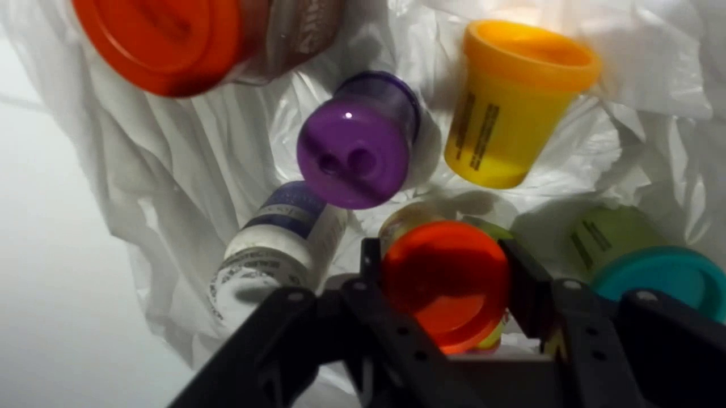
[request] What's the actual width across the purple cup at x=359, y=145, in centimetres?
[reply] I'd say 4.4 cm.
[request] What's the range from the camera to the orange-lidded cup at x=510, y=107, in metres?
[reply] It's about 0.148 m away.
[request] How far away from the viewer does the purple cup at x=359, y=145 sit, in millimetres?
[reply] It's 156 mm away.
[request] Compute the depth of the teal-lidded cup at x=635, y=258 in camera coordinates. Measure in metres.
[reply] Close to 0.164 m.
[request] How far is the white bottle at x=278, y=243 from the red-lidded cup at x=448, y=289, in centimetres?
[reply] ~7.3 cm
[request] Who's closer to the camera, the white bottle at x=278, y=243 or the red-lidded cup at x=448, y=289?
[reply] It looks like the red-lidded cup is nearer.
